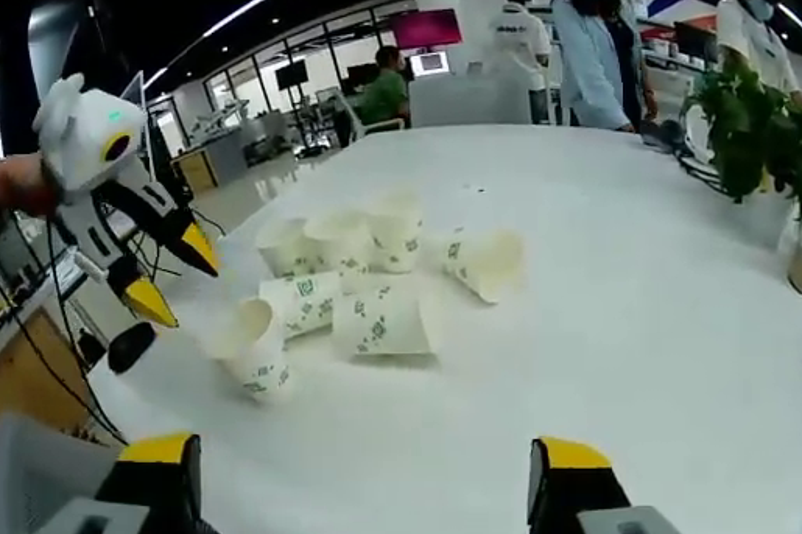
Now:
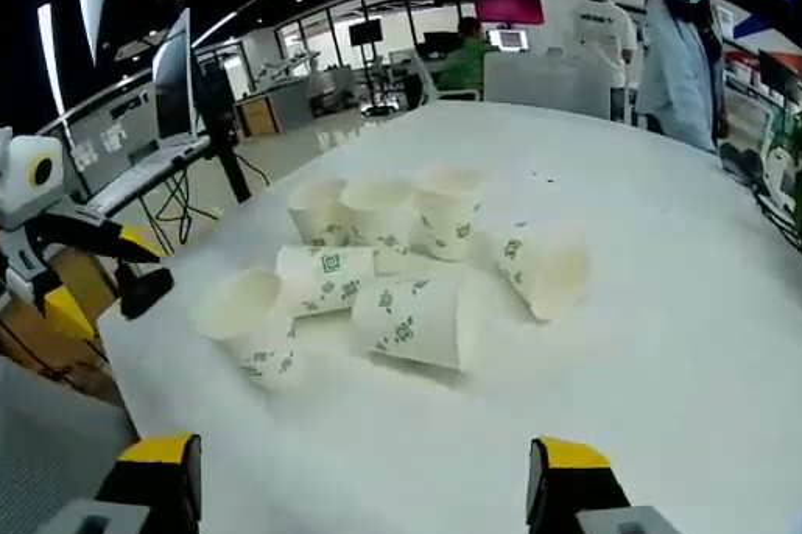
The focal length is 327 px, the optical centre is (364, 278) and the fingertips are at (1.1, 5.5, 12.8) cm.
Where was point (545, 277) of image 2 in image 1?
[488, 269]
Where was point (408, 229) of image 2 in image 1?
[364, 251]
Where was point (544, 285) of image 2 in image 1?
[487, 275]
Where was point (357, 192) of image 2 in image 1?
[317, 225]
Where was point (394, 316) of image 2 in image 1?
[368, 319]
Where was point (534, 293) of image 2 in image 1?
[480, 283]
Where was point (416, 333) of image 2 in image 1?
[388, 329]
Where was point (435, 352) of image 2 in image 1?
[406, 343]
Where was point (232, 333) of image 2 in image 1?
[237, 352]
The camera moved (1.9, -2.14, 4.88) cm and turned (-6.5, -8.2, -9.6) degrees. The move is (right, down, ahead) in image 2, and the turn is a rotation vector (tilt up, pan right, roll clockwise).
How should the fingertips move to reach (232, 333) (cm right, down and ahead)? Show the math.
Same point in image 1: (237, 352)
Lens distortion: small
With the camera's turn undone = (237, 352) rotated by (6.5, 8.2, 9.6) degrees = (283, 295)
Disparity in x = 283 - 232 = 51 px
Pixels from centre = 283 - 364 = -81 px
Depth = (focal length * move right - pixels from centre * move ahead) / disparity = (327 * 1.9 - (-81) * 4.88) / 51 = (621.3 - (-395.28)) / 51 = 1016.58 / 51 = 19.9 cm
Right of the camera: about -8.6 cm
Down from the camera: about 3.6 cm
From the fingertips = (right, down, depth) - fingertips = (-8.6, 3.6, 19.9) - (1.1, 5.5, 12.8) = (-9.7, -1.9, 7.1) cm
Between the fingers? no
